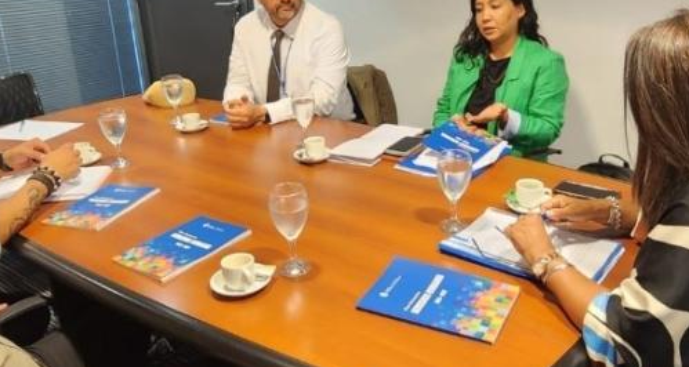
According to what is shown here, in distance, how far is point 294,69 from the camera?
285cm

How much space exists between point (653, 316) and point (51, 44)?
475 cm

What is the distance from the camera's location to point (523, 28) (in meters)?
2.60

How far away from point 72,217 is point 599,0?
8.01ft

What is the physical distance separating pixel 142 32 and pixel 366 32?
2303mm

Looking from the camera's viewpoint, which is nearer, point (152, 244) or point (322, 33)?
point (152, 244)

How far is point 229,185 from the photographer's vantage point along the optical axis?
1741 mm

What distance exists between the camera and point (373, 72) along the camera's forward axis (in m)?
3.22

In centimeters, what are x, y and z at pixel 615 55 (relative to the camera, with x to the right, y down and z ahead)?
(127, -60, 290)

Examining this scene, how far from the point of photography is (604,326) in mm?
1016

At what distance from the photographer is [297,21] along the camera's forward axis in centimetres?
283

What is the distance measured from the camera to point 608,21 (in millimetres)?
2848

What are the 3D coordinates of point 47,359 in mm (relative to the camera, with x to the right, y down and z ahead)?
(-720, 423, 1524)

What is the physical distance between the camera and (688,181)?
107cm

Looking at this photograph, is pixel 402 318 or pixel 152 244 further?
pixel 152 244

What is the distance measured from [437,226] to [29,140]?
154cm

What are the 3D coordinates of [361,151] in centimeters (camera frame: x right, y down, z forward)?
(5, -10, 191)

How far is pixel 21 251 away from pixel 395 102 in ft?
8.41

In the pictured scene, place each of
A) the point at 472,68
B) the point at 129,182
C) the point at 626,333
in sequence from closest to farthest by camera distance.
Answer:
the point at 626,333, the point at 129,182, the point at 472,68

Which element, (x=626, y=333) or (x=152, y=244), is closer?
(x=626, y=333)

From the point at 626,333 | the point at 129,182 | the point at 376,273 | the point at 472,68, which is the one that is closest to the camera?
the point at 626,333

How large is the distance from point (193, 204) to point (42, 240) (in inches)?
14.5

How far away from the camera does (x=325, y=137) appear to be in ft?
6.90
